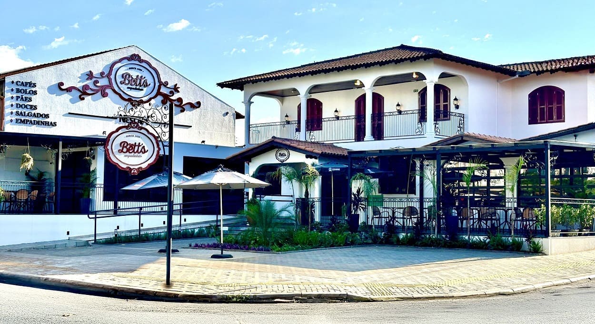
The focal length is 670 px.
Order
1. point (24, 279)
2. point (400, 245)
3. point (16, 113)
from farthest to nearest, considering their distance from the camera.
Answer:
point (16, 113) → point (400, 245) → point (24, 279)

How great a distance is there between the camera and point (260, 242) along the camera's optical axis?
1841 cm

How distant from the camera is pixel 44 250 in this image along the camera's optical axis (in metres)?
19.1

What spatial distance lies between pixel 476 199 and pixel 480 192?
65cm

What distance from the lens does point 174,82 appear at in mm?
28359

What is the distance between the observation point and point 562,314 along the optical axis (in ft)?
29.5

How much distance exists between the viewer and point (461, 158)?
73.3ft

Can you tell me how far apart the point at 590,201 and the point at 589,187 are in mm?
2629

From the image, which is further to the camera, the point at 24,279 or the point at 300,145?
the point at 300,145

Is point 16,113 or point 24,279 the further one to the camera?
point 16,113

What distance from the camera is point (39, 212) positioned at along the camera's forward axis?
23.6 meters

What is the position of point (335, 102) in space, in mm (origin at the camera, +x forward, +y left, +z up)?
(31188, -1773, 2798)

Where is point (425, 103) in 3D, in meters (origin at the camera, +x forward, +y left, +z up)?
(28.00, -5.38, 2.47)

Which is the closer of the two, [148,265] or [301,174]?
[148,265]

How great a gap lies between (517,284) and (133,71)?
19342mm

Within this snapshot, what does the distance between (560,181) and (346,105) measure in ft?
36.7

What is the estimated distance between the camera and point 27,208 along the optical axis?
76.8 feet

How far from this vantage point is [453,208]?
1897 cm

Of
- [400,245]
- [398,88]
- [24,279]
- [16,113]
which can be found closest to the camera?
[24,279]

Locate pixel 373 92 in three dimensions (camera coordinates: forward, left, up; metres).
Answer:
(29.81, -3.42, 3.12)

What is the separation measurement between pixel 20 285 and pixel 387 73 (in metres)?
17.9

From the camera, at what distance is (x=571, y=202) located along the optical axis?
1822cm

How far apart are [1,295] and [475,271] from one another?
8775 millimetres
